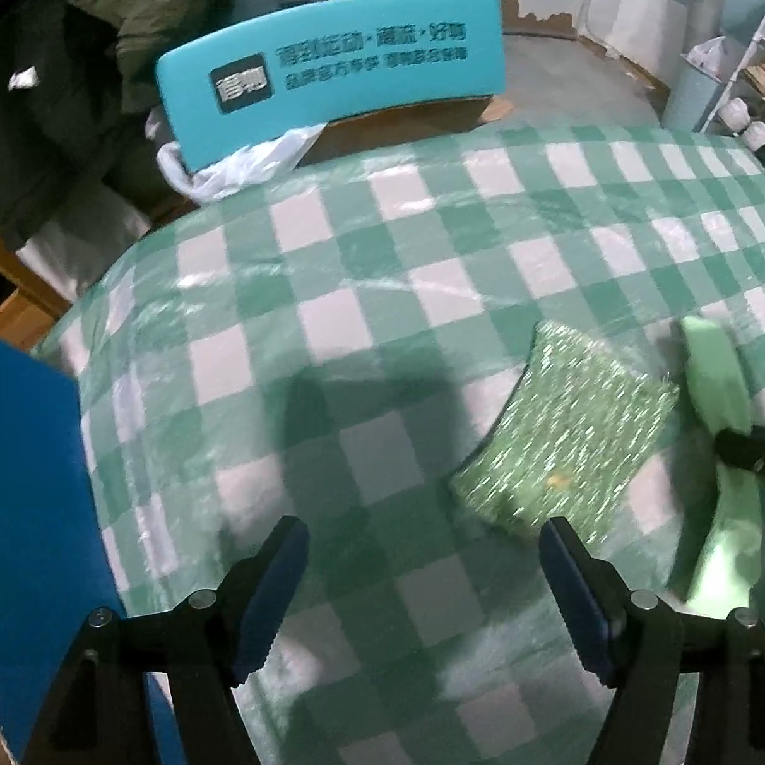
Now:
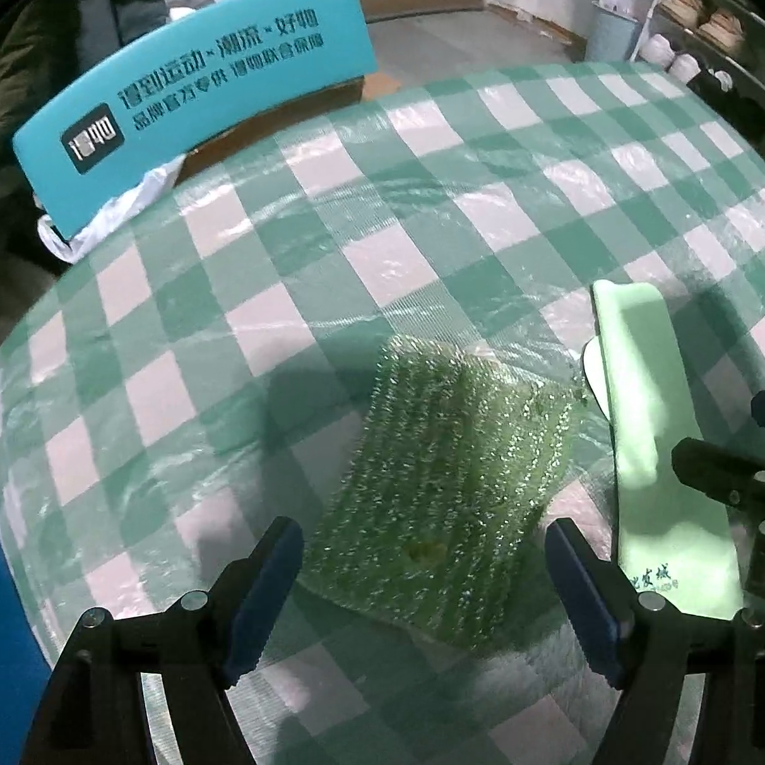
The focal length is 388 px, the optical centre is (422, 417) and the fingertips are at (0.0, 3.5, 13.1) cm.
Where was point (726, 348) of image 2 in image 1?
out of view
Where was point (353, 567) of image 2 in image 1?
[508, 486]
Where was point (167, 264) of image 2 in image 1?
[351, 216]
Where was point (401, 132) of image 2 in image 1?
[553, 164]
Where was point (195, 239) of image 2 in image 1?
[380, 202]
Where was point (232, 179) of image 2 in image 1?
[417, 162]
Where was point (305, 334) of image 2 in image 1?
[476, 303]
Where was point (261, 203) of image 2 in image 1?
[442, 189]
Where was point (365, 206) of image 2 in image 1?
[525, 217]
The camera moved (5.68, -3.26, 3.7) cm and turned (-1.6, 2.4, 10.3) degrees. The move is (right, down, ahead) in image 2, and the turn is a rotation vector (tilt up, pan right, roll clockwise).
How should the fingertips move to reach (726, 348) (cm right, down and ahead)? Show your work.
In image 1: out of view, so can't triangulate
Estimated depth ≈ 15.8 cm
Right of the camera ≈ 16.4 cm
Down from the camera ≈ -3.8 cm
Offset = (right, down, depth) − fingertips = (16.4, -3.8, 15.8) − (0.0, 3.5, 13.1) = (16.4, -7.3, 2.7) cm
Between the fingers? no
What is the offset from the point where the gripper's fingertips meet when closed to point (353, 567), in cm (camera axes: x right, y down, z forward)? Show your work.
In image 1: (508, 486)
Lens distortion: small
Corrected for the turn = (508, 486) rotated by (1.6, -2.4, -10.3) degrees = (501, 460)
Parallax in x = 501 − 353 = 148 px
Pixels from centre = 501 − 422 = 79 px
Depth = (focal length × move right − pixels from centre × move ahead) ÷ parallax = (388 × 5.68 − 79 × 3.7) ÷ 148 = (2203.84 − 292.3) ÷ 148 = 1911.54 ÷ 148 = 12.9 cm
Right of the camera ≈ -2.4 cm
Down from the camera ≈ 5.3 cm
Offset = (right, down, depth) − fingertips = (-2.4, 5.3, 12.9) − (0.0, 3.5, 13.1) = (-2.4, 1.8, -0.2) cm
Between the fingers? maybe
